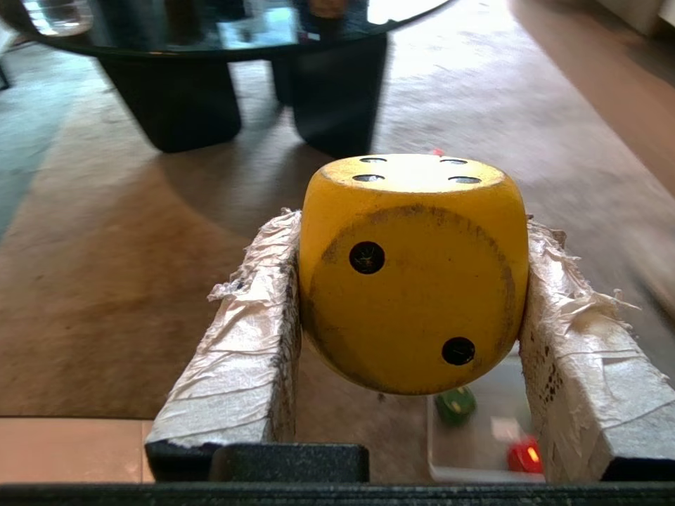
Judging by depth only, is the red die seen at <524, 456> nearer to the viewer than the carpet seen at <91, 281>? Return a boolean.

true

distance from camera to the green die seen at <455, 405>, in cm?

About 69.0 cm.

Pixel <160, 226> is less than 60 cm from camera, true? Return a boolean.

false

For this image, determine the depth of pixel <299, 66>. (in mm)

I'd estimate 1027 mm.

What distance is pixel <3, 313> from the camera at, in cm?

Somewhere near 89.8 cm.

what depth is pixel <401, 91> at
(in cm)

Approximately 134.2 cm.

